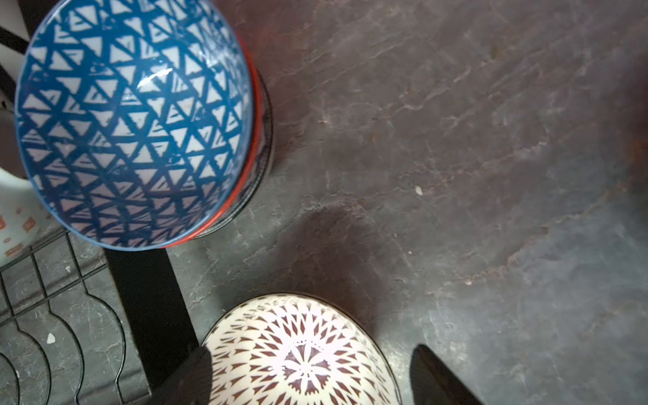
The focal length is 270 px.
Distance from camera to the point at column 598, row 41: does it exceed 20 in?
a. Yes b. No
Answer: b
I'm trying to figure out if the point at column 476, row 391 or the point at column 92, row 176 is closer to the camera. Which?
a. the point at column 476, row 391 b. the point at column 92, row 176
Answer: b
Q: distance between the point at column 393, row 38 and the point at column 485, row 112?
a. 1.6 in b. 3.1 in
Answer: b
How much distance separates the camera from the point at column 485, row 112?
a. 2.0 in b. 3.8 in c. 7.4 in d. 14.5 in
Answer: c
